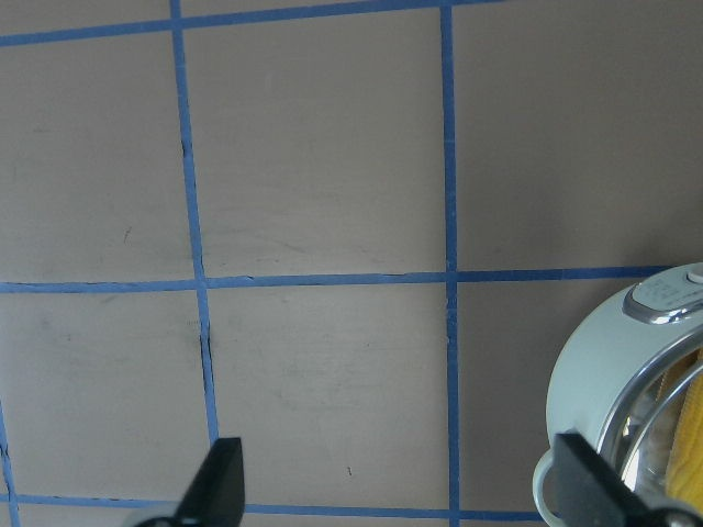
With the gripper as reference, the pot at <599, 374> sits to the right.
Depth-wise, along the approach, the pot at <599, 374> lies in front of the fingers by 198 mm.
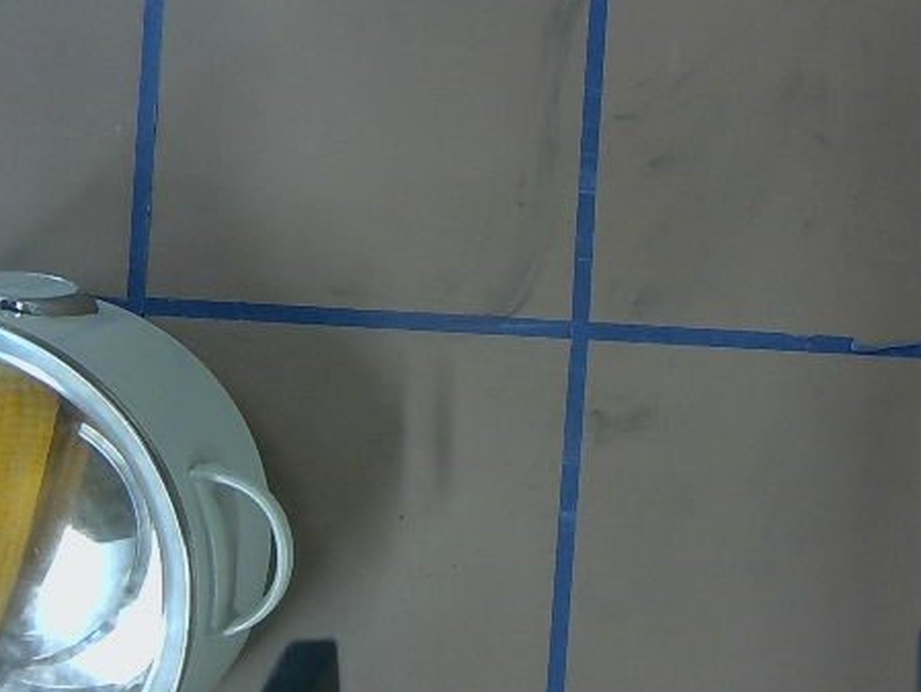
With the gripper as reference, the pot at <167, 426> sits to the left.
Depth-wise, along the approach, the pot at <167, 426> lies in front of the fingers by 255 mm.
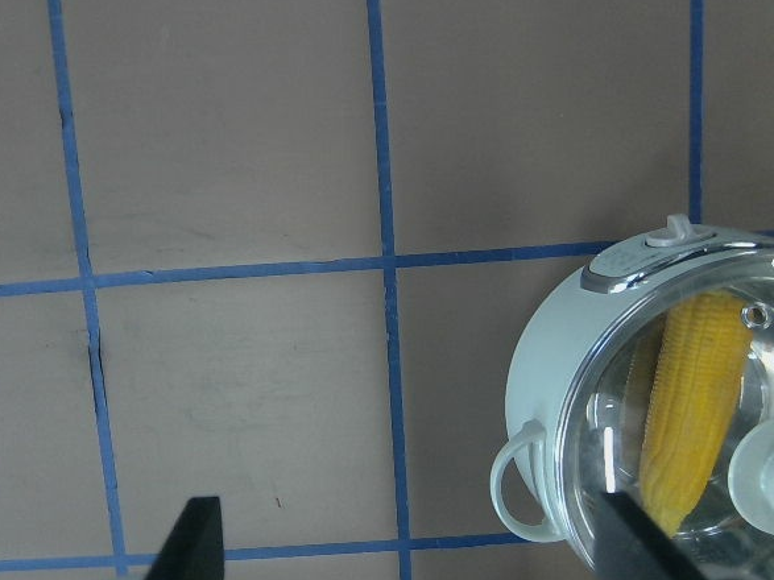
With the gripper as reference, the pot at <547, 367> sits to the right.
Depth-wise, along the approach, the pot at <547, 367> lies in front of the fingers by 223 mm.
